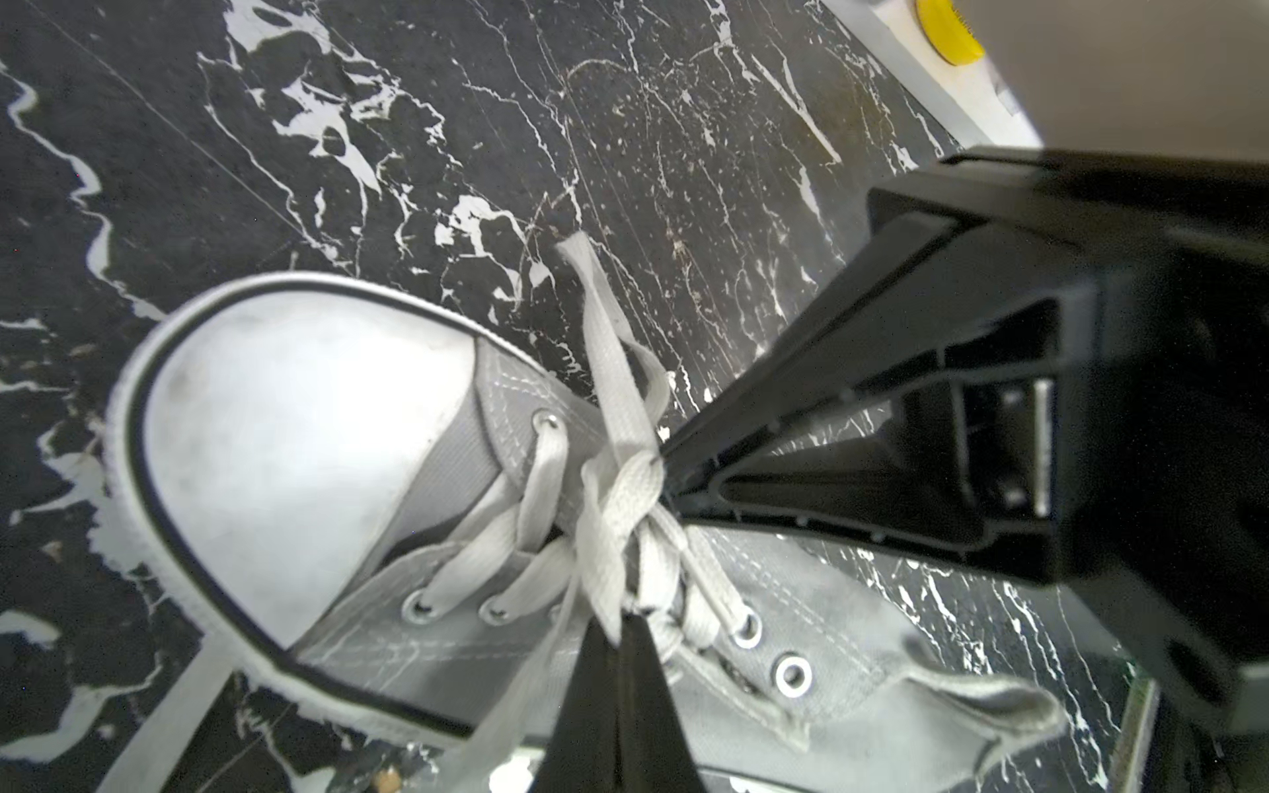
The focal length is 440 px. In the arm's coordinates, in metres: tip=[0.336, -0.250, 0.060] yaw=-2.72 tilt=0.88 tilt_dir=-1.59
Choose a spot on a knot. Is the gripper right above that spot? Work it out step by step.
Knot: at (632, 507)
Where the gripper would land: (548, 605)
Error right in the image: about 0.003 m
Error up in the image: about 0.025 m
Image right, in the arm's axes = (cos(yaw), sin(yaw)) = (cos(-2.72), sin(-2.72)) = (-0.912, -0.409)
Image up, in the arm's axes = (-sin(yaw), cos(yaw)) = (0.409, -0.912)
Move = error right * image right + error up * image up = 0.003 * (-0.912, -0.409) + 0.025 * (0.409, -0.912) = (0.007, -0.024) m
Goal = tip + move = (0.336, -0.250) + (0.007, -0.024) = (0.343, -0.274) m
Length of the move = sqrt(0.007^2 + (-0.024)^2) = 0.025 m
Lined up (within 0.02 m)? 0.025 >= 0.02, so no
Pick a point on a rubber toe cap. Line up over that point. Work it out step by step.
Rubber toe cap: at (294, 441)
Where the gripper would land: (548, 605)
Error right in the image: about -0.069 m
Error up in the image: about 0.039 m
Image right, in the arm's axes = (cos(yaw), sin(yaw)) = (cos(-2.72), sin(-2.72)) = (-0.912, -0.409)
Image up, in the arm's axes = (-sin(yaw), cos(yaw)) = (0.409, -0.912)
Move = error right * image right + error up * image up = -0.069 * (-0.912, -0.409) + 0.039 * (0.409, -0.912) = (0.079, -0.007) m
Goal = tip + move = (0.336, -0.250) + (0.079, -0.007) = (0.415, -0.257) m
Length of the move = sqrt(0.079^2 + (-0.007)^2) = 0.079 m
Lined up to begin with (within 0.02 m)? 0.079 >= 0.02, so no
